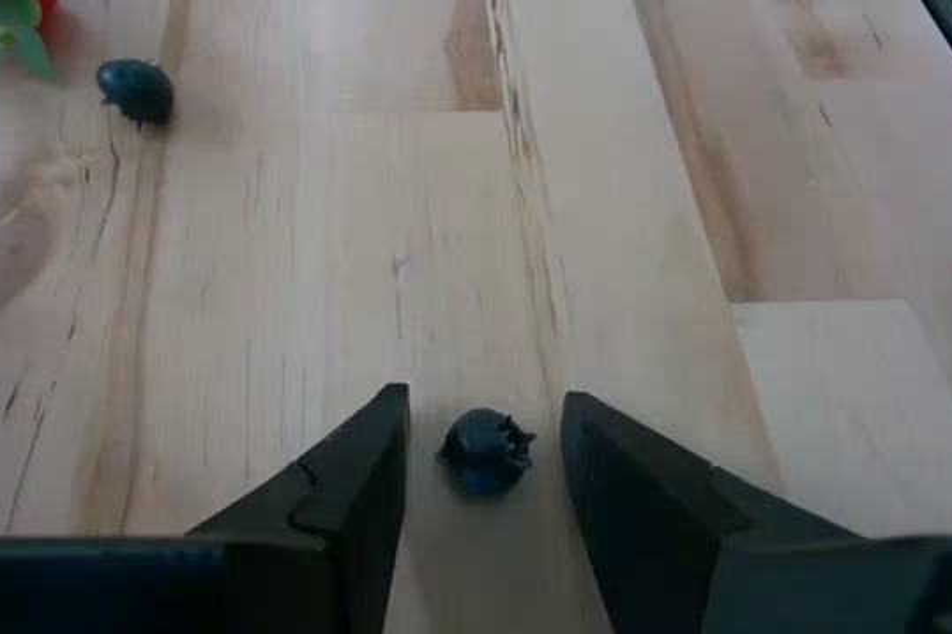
**Not the length, the width: how wide is the small dark berry?**
approximately 0.014 m

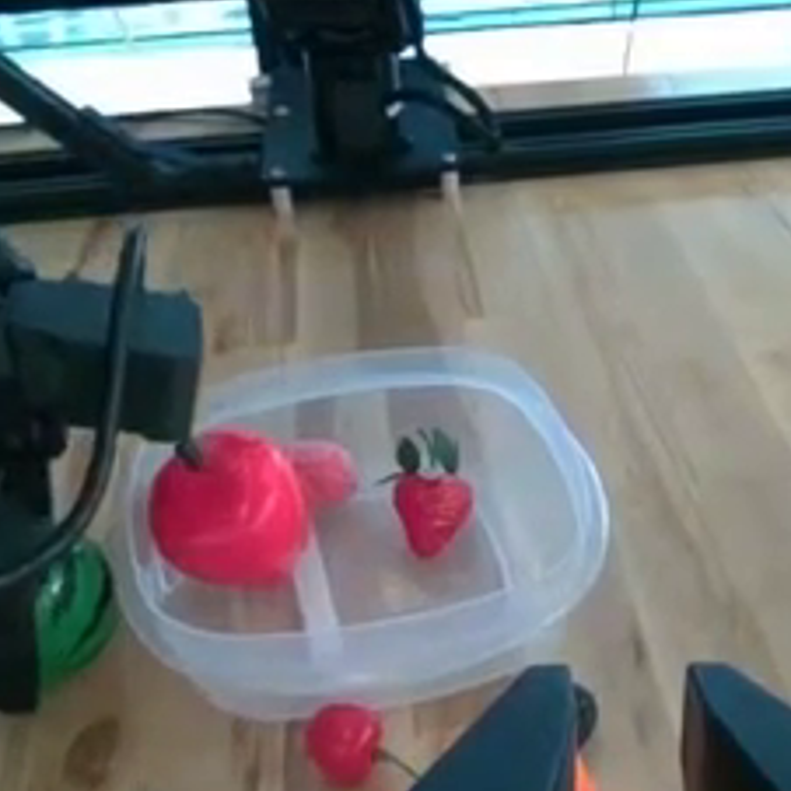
**Not the length, the width: how wide is the red ball?**
approximately 0.057 m

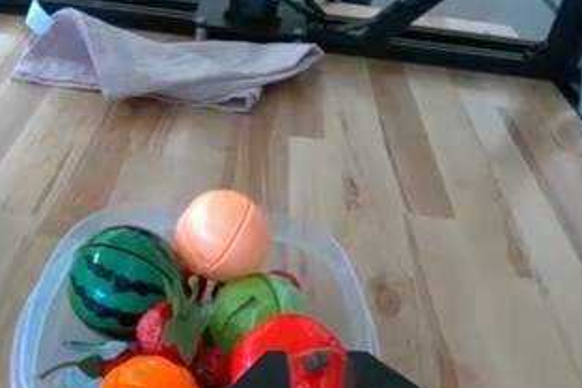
**Not the length, the width: how wide is the pink peach?**
approximately 0.052 m

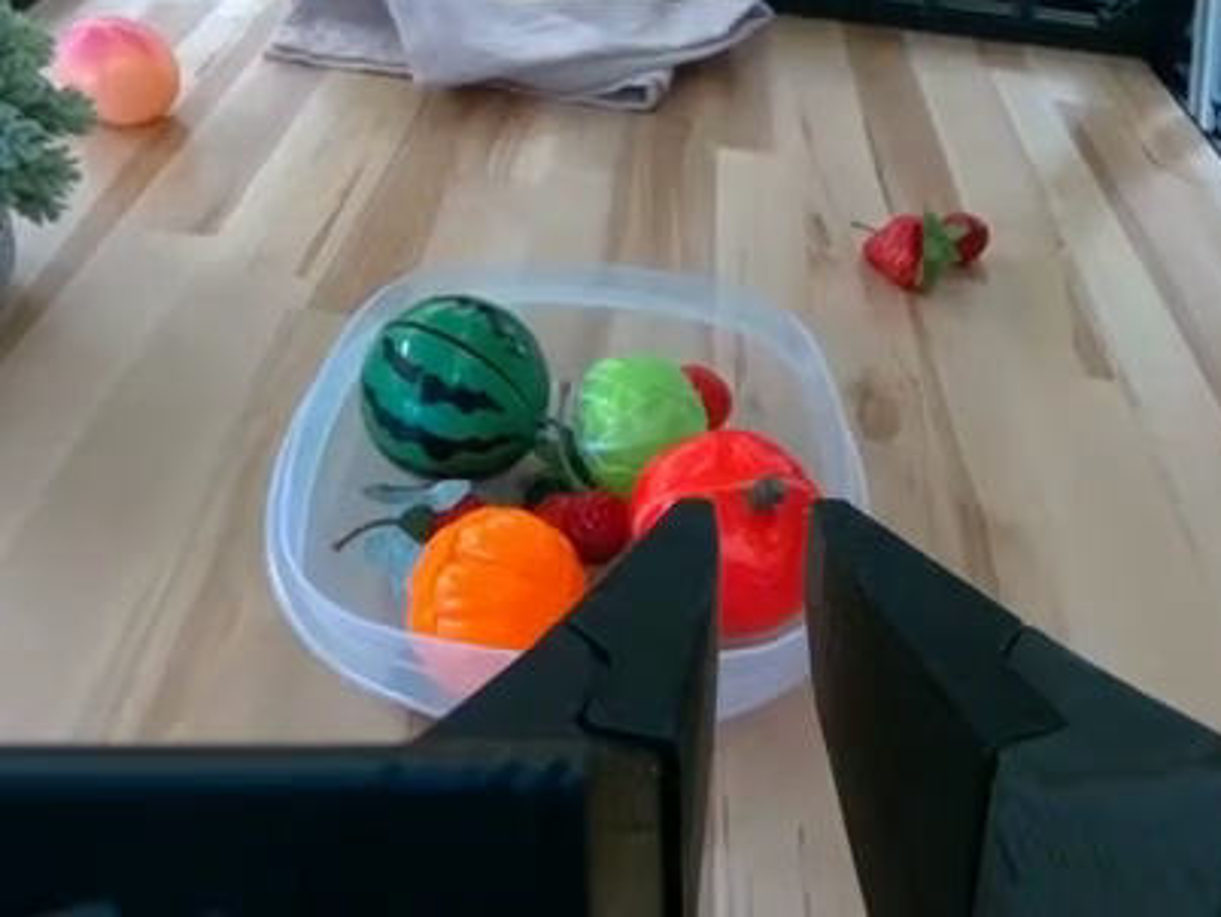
**Not the length, the width: how wide is the striped green ball at 454,393?**
approximately 0.059 m

